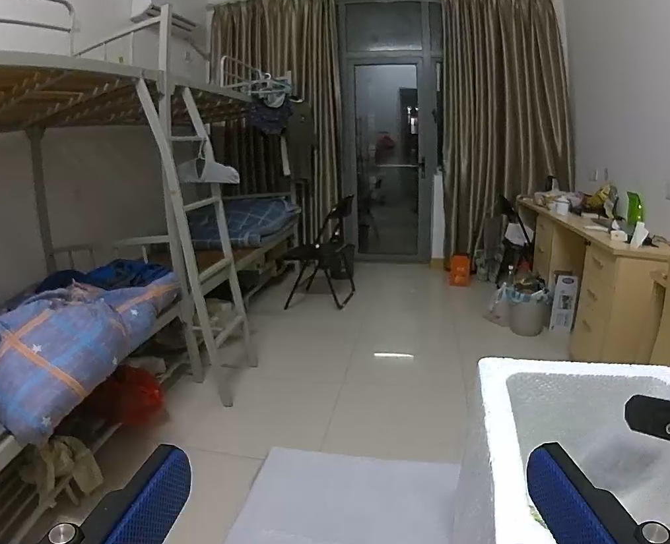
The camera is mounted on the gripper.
Q: Depth to the grey mat at (355, 502), please. I need it in metres. Return JSON.
A: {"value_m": 0.33}
Q: Which one is deeper in the image, point (447, 256) or point (104, 31)? Return JSON.
A: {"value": "point (447, 256)"}
Q: what is distance between the grey mat at (355, 502) and point (107, 169)
I need it in metres. Return JSON.
A: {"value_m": 2.78}
Q: What's the 3D distance point (37, 475) to point (445, 275)? I need it in metres. Return JSON.
A: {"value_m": 3.24}
Q: As seen in the photo, which lies farther from the camera: point (107, 169) or point (37, 475)? Return JSON.
A: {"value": "point (107, 169)"}
Q: How far back from the lens is point (552, 272)? I need it in metres. Return JSON.
A: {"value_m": 2.26}
Q: How far does point (445, 275) lie from the point of view of this shot? I need it in metres. Return JSON.
A: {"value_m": 3.46}
